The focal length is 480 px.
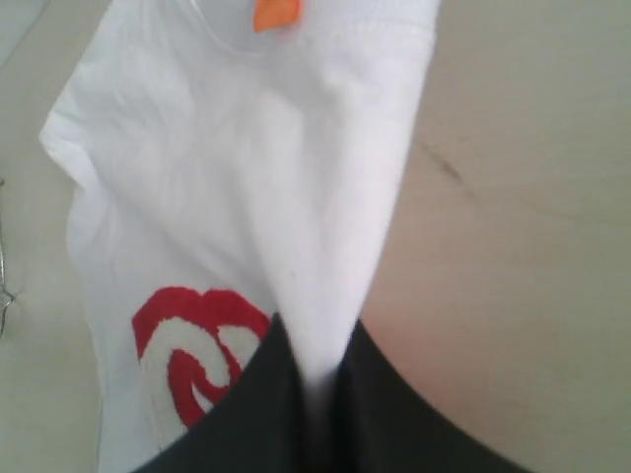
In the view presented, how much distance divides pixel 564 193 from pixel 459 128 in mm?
35

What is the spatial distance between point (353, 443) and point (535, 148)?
9.4 centimetres

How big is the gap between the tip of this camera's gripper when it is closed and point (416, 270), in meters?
0.042

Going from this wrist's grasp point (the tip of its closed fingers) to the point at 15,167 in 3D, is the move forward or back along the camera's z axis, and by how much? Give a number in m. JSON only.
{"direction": "forward", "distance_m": 0.397}

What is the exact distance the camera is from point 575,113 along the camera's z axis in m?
0.121

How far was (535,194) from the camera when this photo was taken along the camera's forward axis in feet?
0.411

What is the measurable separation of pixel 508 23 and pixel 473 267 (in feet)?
0.221

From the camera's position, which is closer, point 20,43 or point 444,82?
point 444,82

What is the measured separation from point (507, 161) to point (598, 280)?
38 millimetres

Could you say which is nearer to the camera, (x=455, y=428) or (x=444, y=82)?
(x=455, y=428)

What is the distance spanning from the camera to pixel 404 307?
14.6 cm

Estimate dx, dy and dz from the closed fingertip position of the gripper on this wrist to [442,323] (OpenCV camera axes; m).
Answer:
(0.034, -0.003, 0.017)

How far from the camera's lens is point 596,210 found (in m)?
0.114

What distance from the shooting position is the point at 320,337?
10.1cm

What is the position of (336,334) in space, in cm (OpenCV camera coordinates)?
(0.5, 2.5, 10.1)

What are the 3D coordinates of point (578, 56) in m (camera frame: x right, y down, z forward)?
(0.065, -0.039, 0.121)

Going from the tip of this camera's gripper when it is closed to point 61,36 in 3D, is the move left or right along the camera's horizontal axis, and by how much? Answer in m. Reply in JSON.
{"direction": "left", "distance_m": 0.222}

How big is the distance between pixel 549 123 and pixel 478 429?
8.1 cm

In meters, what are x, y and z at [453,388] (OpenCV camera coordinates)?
(0.038, 0.047, 0.133)

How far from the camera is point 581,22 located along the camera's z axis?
0.120 m

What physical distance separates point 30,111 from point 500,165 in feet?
1.621

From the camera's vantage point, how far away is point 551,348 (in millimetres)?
116

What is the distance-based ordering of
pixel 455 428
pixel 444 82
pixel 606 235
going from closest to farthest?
1. pixel 455 428
2. pixel 606 235
3. pixel 444 82

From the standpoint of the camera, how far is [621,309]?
4.20 inches

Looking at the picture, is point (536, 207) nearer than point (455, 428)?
No

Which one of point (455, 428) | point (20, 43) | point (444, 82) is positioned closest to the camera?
point (455, 428)

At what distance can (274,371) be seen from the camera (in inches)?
3.41
